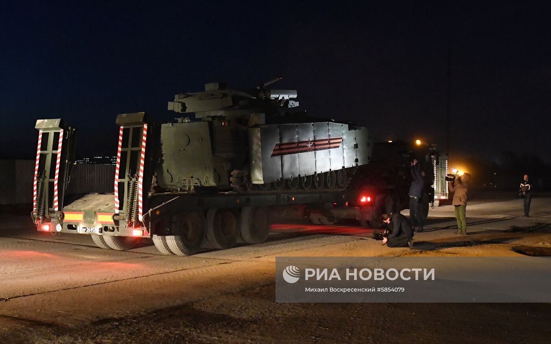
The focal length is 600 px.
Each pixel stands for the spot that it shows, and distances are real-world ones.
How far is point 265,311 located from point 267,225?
8004mm

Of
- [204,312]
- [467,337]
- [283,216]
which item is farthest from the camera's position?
[283,216]

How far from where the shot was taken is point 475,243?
14.0 m

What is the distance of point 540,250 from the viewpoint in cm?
1315

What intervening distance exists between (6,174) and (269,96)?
16.4 metres

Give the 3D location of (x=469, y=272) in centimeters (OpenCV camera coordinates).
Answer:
(327, 170, 1005)

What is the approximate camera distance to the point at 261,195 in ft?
49.0

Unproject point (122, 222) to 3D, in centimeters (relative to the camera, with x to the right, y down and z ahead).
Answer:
(-301, 100, 1176)

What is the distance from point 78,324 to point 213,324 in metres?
1.53

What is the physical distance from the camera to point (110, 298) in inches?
322

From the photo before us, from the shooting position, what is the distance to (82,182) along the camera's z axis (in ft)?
96.6

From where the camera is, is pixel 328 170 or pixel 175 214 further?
pixel 328 170

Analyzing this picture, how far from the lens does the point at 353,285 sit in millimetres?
9094

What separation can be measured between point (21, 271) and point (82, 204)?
7.60 ft

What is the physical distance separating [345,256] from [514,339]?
598 centimetres

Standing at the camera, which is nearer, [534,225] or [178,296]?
[178,296]

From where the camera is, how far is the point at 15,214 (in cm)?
2597

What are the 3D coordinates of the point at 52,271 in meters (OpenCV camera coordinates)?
(-3.99, 1.78, 10.67)

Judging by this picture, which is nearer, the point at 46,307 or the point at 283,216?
the point at 46,307

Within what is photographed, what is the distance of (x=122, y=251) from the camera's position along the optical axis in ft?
44.9

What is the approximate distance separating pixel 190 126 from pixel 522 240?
341 inches

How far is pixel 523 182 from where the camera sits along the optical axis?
24.3 metres

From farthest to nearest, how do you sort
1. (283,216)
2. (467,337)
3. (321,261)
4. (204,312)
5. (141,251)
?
(283,216), (141,251), (321,261), (204,312), (467,337)
